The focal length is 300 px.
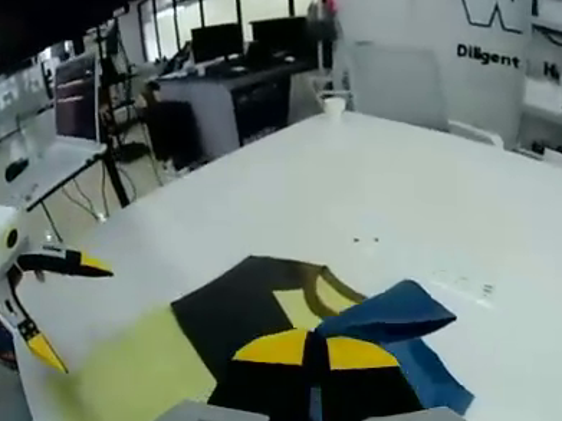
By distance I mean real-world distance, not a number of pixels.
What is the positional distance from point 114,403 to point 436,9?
2775 millimetres

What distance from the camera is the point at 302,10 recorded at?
10.253 ft

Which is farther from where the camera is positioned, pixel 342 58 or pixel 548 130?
pixel 342 58

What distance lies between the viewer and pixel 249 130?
2.32 metres

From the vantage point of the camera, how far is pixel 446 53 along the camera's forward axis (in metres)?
1.94

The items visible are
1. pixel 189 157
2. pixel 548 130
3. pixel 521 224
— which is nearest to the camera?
pixel 521 224

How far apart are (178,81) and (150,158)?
86.5 centimetres

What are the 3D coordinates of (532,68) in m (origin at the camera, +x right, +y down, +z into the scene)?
(1.849, -1.042, 1.490)

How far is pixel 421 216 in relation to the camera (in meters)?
0.52

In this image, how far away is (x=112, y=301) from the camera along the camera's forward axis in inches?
16.67

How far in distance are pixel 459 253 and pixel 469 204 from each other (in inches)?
6.28

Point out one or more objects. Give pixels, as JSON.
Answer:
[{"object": "blue sleeve", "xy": [401, 312]}]

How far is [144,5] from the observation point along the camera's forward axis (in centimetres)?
489.0

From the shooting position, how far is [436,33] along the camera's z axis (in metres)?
1.91

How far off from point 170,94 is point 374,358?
9.736 feet

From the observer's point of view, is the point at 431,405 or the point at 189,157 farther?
the point at 189,157

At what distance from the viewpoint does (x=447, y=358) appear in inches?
11.50

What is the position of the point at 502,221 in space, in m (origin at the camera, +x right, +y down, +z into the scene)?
(0.420, 0.029, 0.470)
